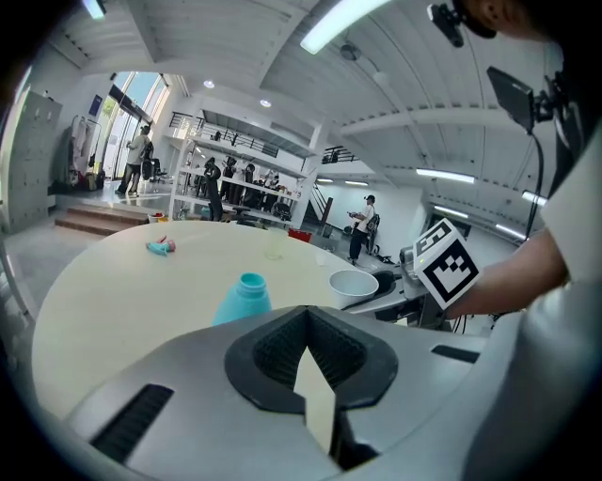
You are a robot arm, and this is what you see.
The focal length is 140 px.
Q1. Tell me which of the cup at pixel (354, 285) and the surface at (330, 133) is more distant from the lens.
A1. surface at (330, 133)

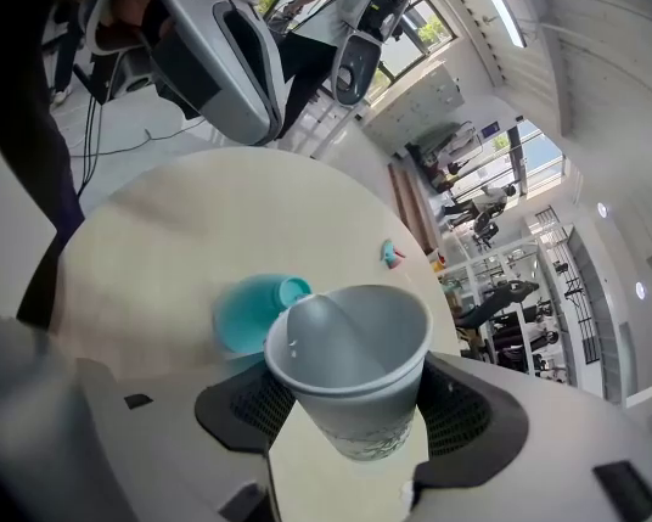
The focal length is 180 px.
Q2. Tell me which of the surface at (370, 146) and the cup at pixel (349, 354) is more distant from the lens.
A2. surface at (370, 146)

